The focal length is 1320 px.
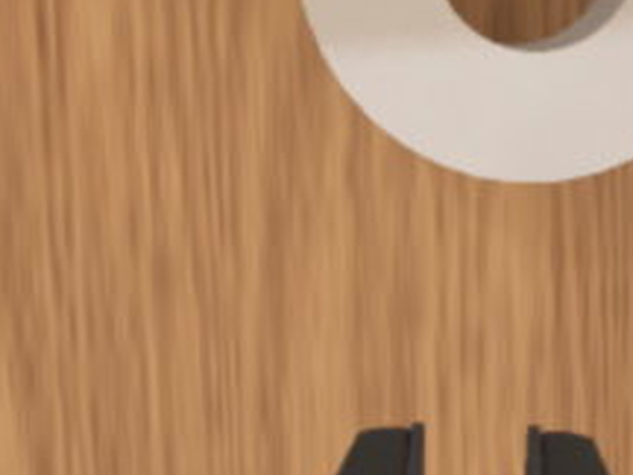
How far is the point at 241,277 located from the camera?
225 millimetres

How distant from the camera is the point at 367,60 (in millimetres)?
196

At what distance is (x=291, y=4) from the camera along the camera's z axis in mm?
216

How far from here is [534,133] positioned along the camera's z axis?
0.654 ft

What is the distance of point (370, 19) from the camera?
195 mm
